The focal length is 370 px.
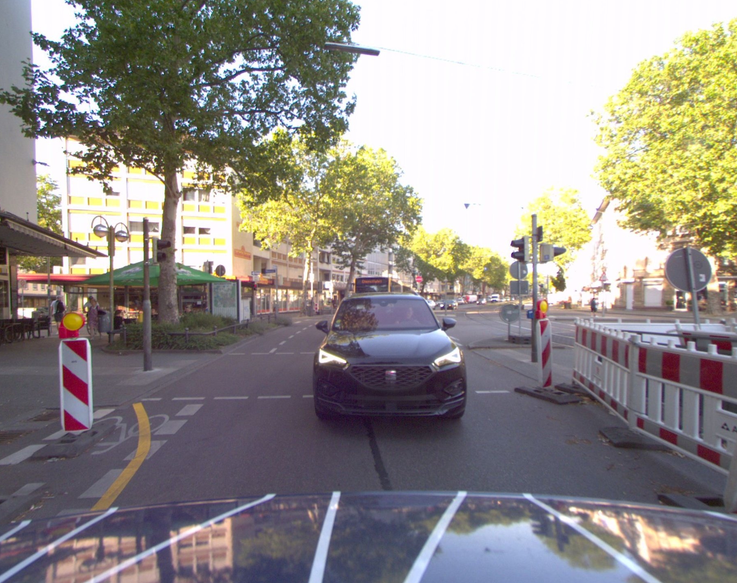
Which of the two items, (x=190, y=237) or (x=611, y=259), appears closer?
(x=190, y=237)

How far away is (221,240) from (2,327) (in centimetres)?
2092

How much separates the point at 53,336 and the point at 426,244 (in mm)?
65510

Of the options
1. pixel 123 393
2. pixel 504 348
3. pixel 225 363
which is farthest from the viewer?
pixel 504 348

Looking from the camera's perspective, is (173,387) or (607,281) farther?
(607,281)

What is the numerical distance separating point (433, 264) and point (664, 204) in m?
46.0

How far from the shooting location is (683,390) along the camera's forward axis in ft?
10.9

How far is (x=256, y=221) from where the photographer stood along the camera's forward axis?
100 feet

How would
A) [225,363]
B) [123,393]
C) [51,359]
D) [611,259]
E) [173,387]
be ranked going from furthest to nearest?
[611,259] > [225,363] > [173,387] > [123,393] > [51,359]

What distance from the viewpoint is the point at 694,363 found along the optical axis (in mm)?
3252

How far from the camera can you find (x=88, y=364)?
9.12 metres

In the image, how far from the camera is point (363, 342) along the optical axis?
5016 mm

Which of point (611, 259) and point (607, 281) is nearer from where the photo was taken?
point (607, 281)

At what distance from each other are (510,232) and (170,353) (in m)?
62.8

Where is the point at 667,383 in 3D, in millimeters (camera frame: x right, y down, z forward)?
(2626, 825, 3533)

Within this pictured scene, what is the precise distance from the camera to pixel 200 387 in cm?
700

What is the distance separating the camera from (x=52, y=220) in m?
42.3

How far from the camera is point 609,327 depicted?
22091mm

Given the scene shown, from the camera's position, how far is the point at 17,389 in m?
6.47

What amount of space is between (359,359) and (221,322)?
1175cm

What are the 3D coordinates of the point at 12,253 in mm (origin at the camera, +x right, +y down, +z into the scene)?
(-14547, -1560, 13905)

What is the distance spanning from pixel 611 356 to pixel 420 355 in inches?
86.9

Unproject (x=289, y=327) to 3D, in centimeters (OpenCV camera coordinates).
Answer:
(-468, 204, 2070)
